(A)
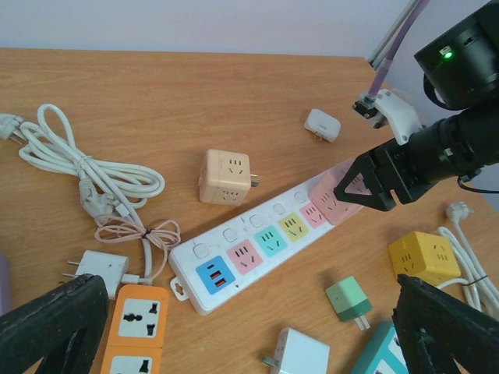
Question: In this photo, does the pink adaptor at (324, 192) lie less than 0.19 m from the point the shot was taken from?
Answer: no

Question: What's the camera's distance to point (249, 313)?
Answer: 0.353 m

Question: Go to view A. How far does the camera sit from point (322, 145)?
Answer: 0.563 m

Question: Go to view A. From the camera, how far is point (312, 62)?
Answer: 0.724 m

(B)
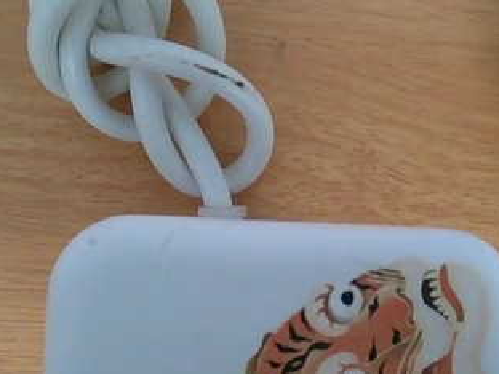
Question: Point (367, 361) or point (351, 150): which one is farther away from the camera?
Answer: point (351, 150)

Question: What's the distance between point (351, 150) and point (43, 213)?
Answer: 0.086 m

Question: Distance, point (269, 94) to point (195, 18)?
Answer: 0.033 m

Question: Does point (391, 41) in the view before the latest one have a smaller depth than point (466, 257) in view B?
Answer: no

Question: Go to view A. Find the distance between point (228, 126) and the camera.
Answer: 0.513 m

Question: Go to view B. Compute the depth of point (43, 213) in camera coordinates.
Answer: 0.170 m

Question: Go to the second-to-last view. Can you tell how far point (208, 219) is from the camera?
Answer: 0.404 m

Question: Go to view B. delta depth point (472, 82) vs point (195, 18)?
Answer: 0.026 m

